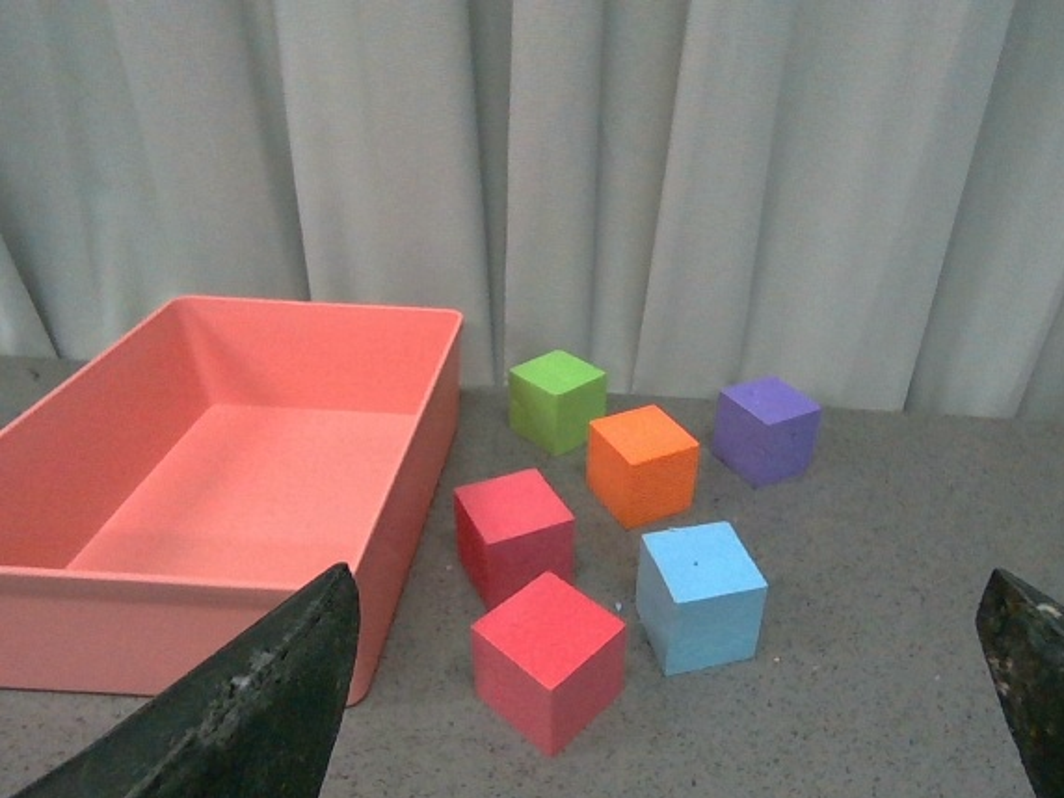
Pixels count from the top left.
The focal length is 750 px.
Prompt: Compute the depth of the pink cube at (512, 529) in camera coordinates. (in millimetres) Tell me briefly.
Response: Maybe 453mm.

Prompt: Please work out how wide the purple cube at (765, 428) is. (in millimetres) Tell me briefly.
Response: About 83mm, judging by the image.

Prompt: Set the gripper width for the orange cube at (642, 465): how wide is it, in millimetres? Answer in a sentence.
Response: It measures about 88mm.

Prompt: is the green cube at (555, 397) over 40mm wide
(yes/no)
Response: Yes.

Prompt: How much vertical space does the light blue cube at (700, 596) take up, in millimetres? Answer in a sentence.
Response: I'd say 64mm.

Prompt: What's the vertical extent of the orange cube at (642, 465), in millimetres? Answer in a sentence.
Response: Its top is 62mm up.

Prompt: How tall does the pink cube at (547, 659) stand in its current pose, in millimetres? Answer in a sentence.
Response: Its top is 59mm up.

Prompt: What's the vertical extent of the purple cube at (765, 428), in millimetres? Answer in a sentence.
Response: Its top is 65mm up.

